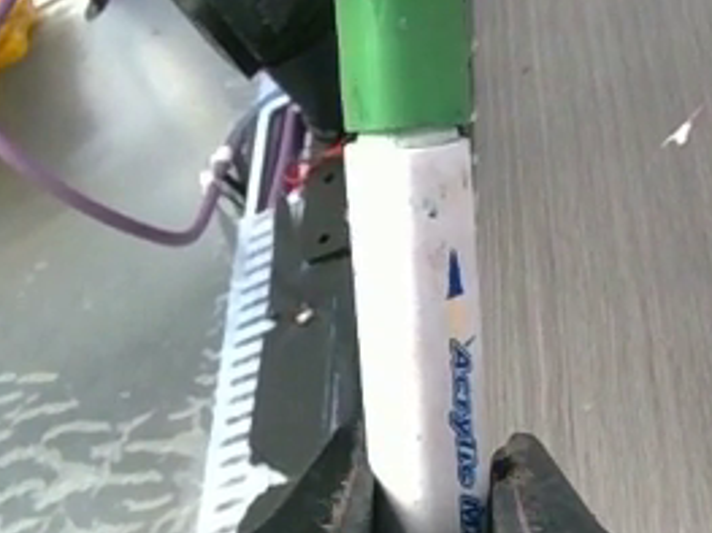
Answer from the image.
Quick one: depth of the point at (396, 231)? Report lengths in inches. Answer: ~4.6 in
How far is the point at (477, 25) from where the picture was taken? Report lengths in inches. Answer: ~24.0 in
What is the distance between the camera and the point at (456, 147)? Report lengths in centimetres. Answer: ~11.6 cm
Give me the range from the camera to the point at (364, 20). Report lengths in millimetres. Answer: ~113 mm
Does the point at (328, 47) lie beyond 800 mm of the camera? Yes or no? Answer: No
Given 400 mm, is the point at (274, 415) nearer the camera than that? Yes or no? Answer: No
